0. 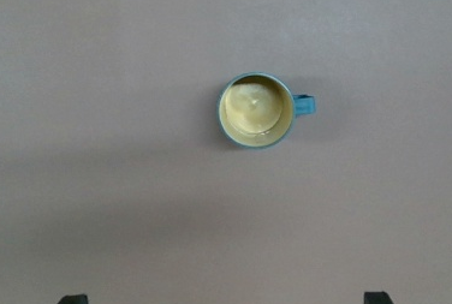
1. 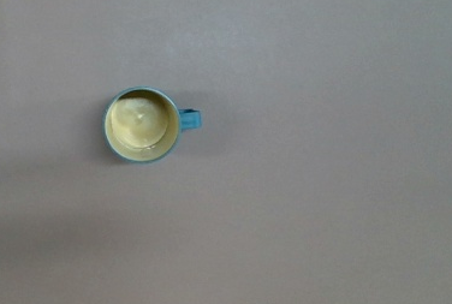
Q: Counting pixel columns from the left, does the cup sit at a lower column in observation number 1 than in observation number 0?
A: yes
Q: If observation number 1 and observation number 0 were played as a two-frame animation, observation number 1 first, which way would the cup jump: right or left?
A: right
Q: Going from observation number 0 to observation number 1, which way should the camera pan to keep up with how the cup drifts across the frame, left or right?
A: left
